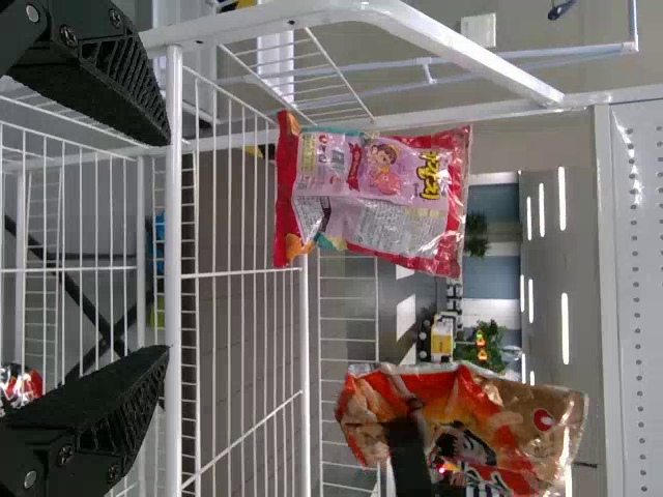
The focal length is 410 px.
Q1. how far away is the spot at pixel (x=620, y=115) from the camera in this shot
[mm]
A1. About 427 millimeters from the camera.

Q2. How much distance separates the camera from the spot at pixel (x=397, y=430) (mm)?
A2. I'd estimate 330 millimeters.

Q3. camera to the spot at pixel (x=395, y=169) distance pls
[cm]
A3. Its depth is about 44 centimeters.

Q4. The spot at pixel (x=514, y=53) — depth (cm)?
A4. Around 117 centimeters.

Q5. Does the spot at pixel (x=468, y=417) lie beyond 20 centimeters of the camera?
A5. yes

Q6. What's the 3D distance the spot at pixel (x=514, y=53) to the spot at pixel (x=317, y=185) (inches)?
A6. 41 inches

